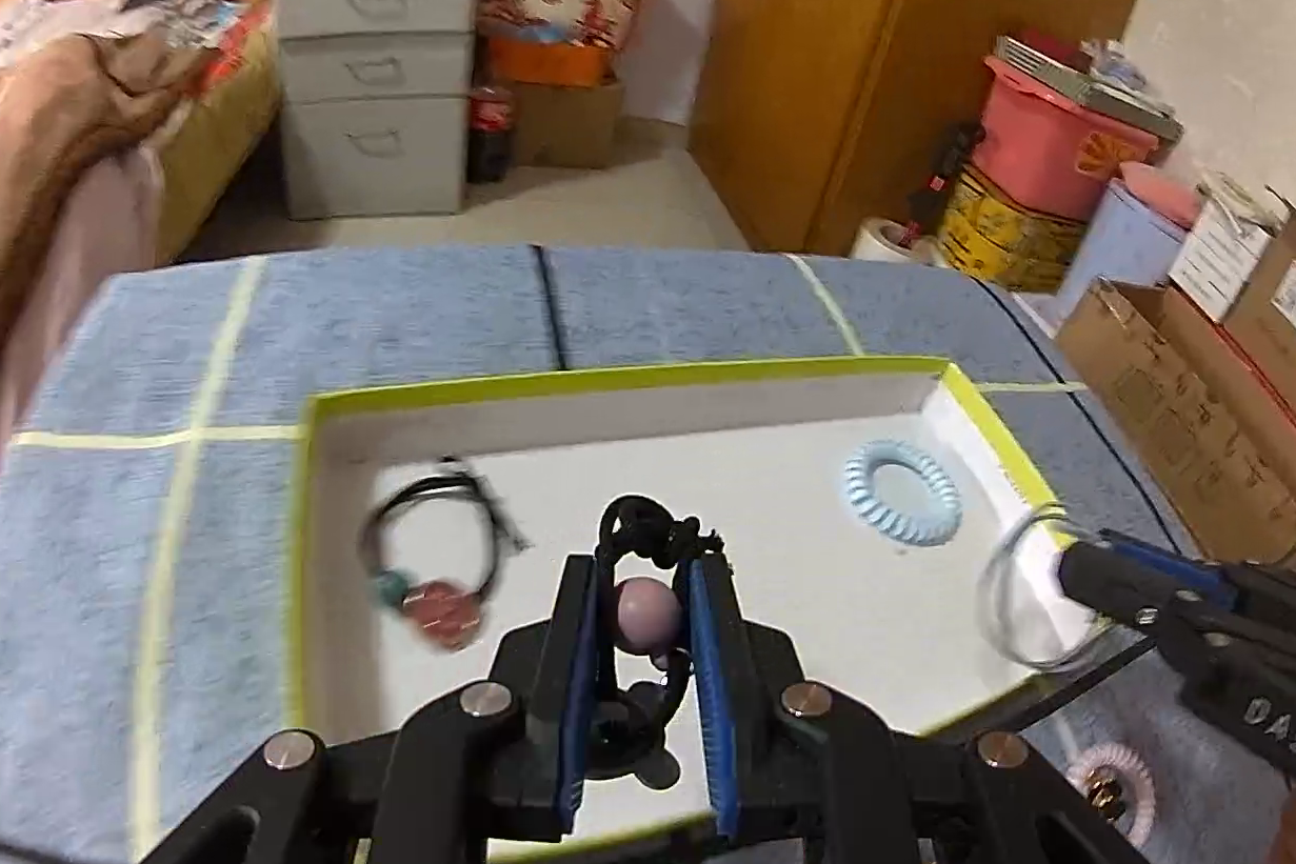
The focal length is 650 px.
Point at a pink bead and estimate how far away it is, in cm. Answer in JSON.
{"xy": [649, 611], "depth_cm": 11.1}
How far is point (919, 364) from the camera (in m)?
0.279
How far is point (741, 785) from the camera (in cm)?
6.3
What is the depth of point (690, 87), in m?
1.627
